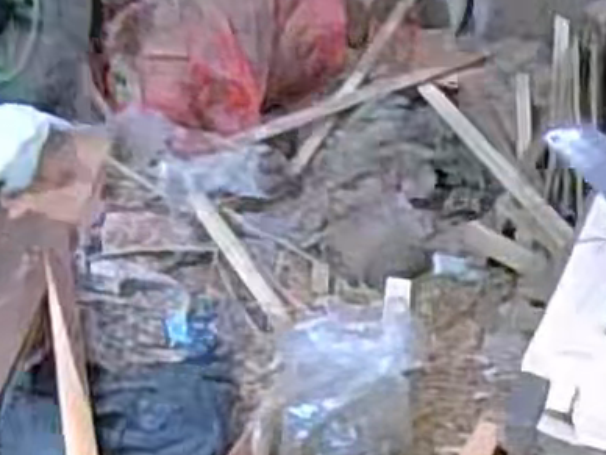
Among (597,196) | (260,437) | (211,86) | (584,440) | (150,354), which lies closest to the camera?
(584,440)

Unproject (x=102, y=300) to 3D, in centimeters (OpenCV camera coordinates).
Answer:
(-23.2, 8.6, 126.8)

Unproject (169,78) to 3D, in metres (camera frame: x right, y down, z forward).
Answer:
(-0.182, -0.202, 1.503)

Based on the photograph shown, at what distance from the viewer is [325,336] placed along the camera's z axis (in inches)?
45.12

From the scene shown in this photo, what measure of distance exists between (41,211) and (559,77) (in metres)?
0.743

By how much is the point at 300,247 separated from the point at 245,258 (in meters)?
0.073

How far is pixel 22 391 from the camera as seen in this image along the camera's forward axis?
44.68 inches

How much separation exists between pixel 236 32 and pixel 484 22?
45.4cm

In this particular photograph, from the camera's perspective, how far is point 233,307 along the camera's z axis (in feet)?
4.160

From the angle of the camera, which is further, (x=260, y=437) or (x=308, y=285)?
(x=308, y=285)

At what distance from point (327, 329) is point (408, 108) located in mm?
516

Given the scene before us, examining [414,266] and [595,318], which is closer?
[595,318]

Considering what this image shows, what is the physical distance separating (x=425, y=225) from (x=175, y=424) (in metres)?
0.451

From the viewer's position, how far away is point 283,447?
3.470ft

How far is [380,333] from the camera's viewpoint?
1.148 m

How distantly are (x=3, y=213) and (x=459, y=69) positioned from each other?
68.6 centimetres

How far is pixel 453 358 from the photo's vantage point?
121.1cm

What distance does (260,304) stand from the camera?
1274mm

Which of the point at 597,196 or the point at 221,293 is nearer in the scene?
the point at 597,196

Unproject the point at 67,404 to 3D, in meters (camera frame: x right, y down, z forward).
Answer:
(-0.223, 0.168, 1.036)

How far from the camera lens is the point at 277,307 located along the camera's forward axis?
1271 millimetres

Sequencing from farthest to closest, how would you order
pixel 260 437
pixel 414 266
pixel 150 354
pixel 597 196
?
pixel 414 266 > pixel 150 354 > pixel 260 437 > pixel 597 196

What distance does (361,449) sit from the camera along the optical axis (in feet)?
3.468
